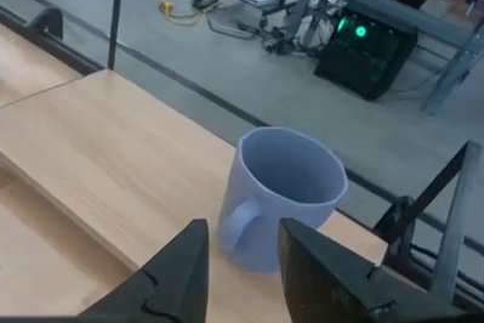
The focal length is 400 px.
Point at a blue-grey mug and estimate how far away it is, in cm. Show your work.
Position in the image: (289, 175)
Edges: (259, 272), (302, 134)
Size in the image = sqrt((302 - 259)^2 + (272 - 134)^2) = 145 px
Physical size ≈ 12.1 cm
Distance from the camera = focal length * physical size / size in the image = 400 * 12.1 / 145 = 33.4 cm
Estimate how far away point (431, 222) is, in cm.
187.2
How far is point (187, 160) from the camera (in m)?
0.424
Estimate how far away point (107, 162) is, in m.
0.396
